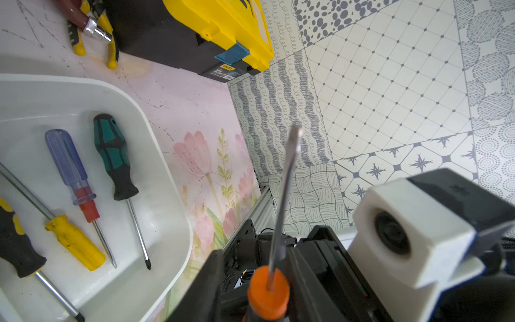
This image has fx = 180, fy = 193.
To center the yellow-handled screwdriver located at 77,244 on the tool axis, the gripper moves 19.0cm left and 7.8cm down.
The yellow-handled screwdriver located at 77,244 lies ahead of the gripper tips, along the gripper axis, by 7.1cm.
